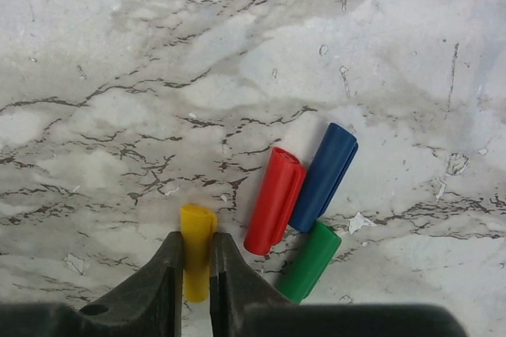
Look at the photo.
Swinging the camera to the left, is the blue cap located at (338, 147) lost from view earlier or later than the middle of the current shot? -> earlier
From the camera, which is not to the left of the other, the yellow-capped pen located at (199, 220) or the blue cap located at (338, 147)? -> the blue cap
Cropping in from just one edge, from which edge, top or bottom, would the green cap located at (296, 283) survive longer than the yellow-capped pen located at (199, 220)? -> top
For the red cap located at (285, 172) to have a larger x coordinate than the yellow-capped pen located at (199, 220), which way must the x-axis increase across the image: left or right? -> right
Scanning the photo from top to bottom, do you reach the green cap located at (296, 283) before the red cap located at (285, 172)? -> no
